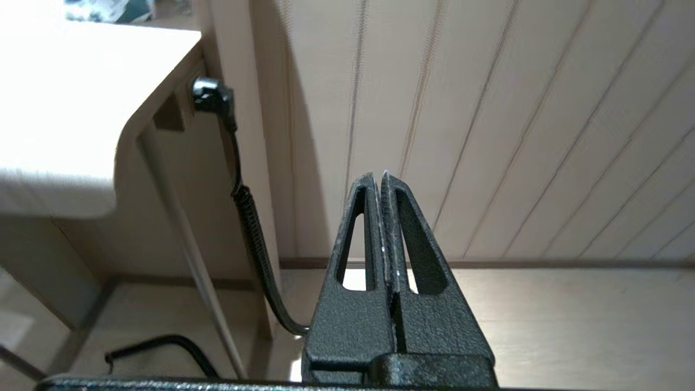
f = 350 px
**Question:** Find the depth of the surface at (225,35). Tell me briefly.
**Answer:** From the lens, the surface at (225,35) is about 399 millimeters away.

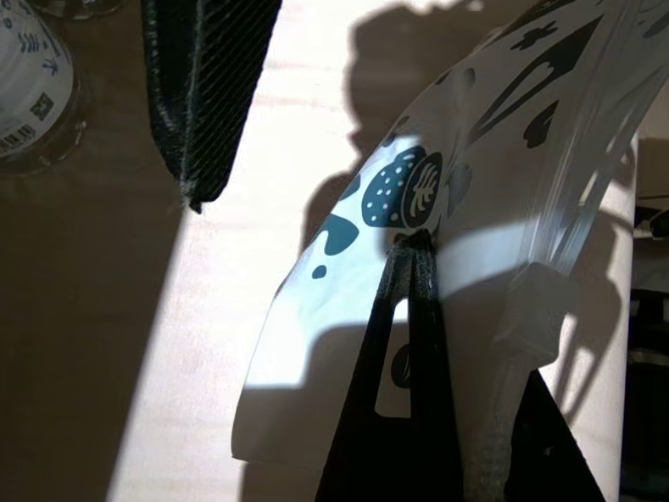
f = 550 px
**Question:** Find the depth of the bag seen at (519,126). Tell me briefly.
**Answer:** From the lens, the bag seen at (519,126) is about 100 millimeters away.

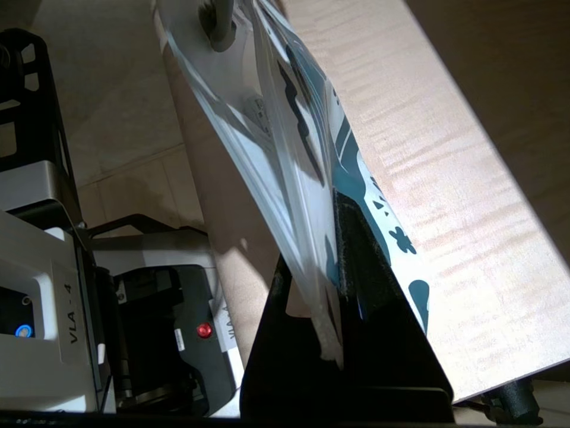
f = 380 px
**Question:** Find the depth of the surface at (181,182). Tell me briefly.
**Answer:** From the lens, the surface at (181,182) is about 1156 millimeters away.

